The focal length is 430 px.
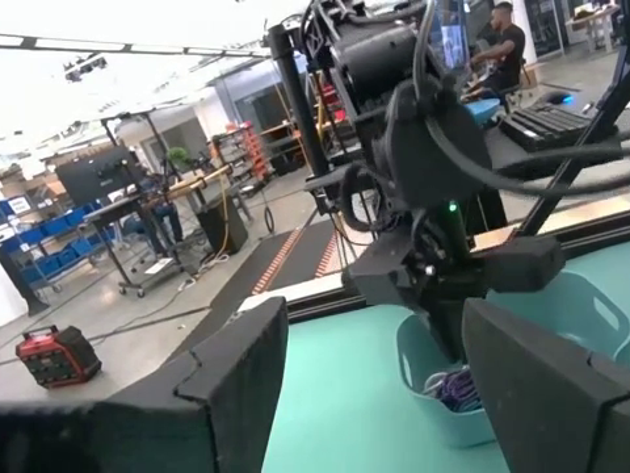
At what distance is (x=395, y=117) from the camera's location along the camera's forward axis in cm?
24.9

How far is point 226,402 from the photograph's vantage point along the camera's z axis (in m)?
0.06

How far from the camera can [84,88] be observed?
501.7 centimetres

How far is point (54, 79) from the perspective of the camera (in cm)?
497.3

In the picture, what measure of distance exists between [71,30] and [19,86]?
5.548 ft

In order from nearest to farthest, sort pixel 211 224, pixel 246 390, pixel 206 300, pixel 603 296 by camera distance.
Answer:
pixel 246 390 → pixel 603 296 → pixel 206 300 → pixel 211 224

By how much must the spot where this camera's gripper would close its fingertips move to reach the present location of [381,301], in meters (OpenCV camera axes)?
(0.034, 0.029, 0.208)

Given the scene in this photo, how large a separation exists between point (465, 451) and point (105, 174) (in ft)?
15.12

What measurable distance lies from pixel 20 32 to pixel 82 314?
8.866ft

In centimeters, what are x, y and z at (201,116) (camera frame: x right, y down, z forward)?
(-139.1, -147.8, 531.9)

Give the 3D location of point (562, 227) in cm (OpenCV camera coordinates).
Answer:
(38.5, -1.3, 63.7)

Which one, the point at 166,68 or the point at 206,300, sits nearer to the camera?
the point at 206,300

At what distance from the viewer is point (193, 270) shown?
173.15 inches

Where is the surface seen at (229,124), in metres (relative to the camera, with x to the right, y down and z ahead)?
(-1.070, -1.404, 5.395)

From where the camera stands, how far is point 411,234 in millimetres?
309

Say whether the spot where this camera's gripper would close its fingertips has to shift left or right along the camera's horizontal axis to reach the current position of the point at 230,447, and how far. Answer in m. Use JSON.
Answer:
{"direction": "left", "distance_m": 0.029}

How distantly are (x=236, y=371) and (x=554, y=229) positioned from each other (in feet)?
2.28

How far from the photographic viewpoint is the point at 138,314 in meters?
3.93

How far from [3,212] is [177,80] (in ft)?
8.14

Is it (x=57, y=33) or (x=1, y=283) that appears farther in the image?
(x=1, y=283)

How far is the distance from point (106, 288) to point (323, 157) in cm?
475.4

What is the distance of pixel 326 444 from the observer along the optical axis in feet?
1.52

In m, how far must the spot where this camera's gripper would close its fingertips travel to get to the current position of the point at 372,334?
0.53

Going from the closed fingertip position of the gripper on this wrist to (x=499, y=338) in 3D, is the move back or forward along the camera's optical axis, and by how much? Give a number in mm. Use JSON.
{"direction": "back", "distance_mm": 25}

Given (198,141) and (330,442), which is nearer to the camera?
(330,442)

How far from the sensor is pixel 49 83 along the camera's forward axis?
4961 millimetres

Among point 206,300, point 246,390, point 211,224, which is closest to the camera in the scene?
point 246,390
